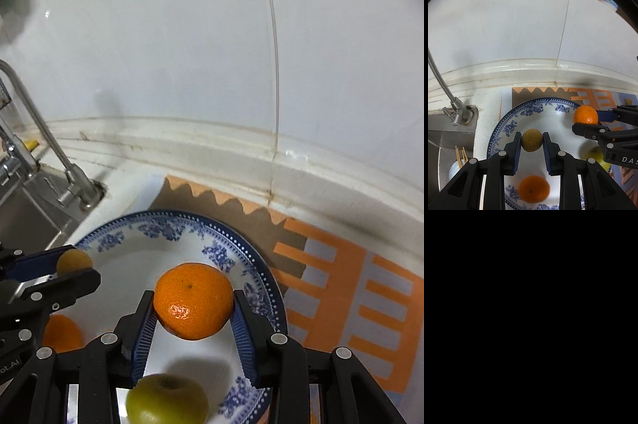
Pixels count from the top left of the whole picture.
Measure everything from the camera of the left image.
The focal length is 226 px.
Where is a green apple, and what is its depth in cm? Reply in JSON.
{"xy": [167, 408], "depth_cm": 8.9}
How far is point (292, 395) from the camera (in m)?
0.048
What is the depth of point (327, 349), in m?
0.125
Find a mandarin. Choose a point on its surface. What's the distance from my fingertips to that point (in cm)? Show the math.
Where the fingertips would meet: at (194, 297), depth ≈ 12.9 cm
Mandarin: at (193, 300), depth ≈ 9.8 cm
Ahead = object depth - fingertip depth = 9.8 - 12.9 = -3.1 cm
Right of the fingertips ≈ -0.1 cm
Down from the fingertips ≈ -0.7 cm
Total distance = sqrt(ahead^2 + right^2 + down^2) = sqrt((-3.1)^2 + (-0.1)^2 + (-0.7)^2) = 3.2 cm
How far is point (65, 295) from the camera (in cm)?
11.2
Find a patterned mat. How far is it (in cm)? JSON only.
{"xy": [355, 276], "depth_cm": 14.6}
